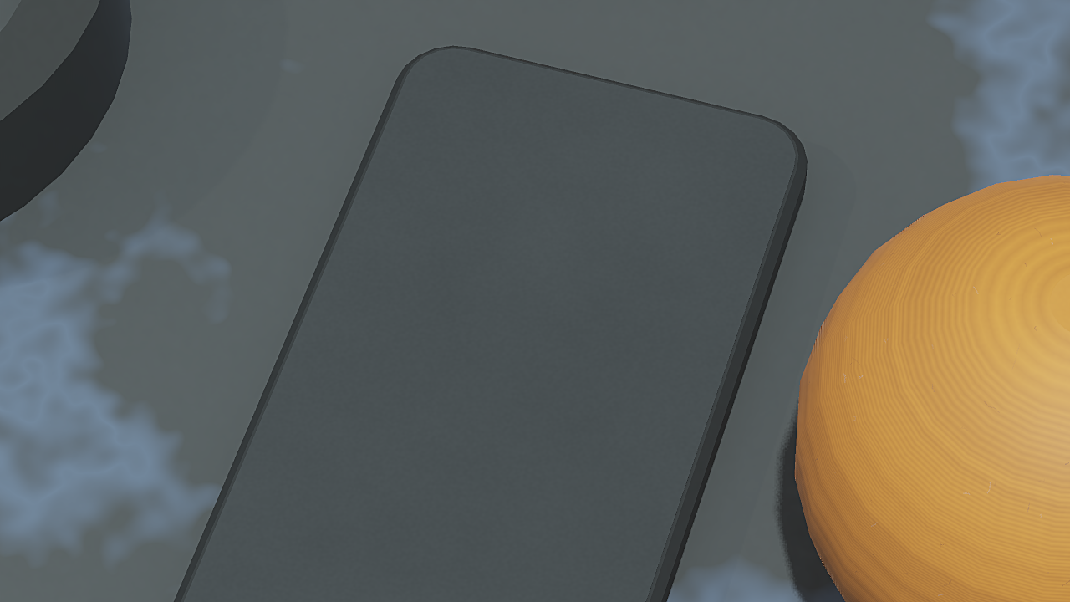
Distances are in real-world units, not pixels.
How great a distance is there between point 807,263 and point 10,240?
0.434ft

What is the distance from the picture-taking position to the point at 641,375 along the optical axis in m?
0.560

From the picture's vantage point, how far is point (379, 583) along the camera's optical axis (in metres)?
0.540

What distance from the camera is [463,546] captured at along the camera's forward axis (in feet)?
1.783

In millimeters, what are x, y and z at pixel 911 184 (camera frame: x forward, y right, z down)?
(591, 63, -19)

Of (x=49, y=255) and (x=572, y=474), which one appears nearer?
(x=572, y=474)

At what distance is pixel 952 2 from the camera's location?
24.12 inches

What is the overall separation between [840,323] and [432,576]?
0.078 metres

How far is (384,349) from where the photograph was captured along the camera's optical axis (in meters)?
0.564

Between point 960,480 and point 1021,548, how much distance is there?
1.2 cm

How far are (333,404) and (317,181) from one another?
0.051 m

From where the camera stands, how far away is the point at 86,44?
1.920ft

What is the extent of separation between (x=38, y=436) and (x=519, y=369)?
7.8 cm

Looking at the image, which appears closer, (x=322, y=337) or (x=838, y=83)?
(x=322, y=337)

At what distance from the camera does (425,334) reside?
22.28 inches

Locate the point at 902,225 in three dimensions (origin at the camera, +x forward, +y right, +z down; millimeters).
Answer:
(586, 61, -13)

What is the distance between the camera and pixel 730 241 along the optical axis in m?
0.575

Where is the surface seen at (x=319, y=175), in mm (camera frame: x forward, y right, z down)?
(595, -36, -21)

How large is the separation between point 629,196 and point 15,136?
0.101 m

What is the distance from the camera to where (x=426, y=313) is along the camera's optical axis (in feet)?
1.864
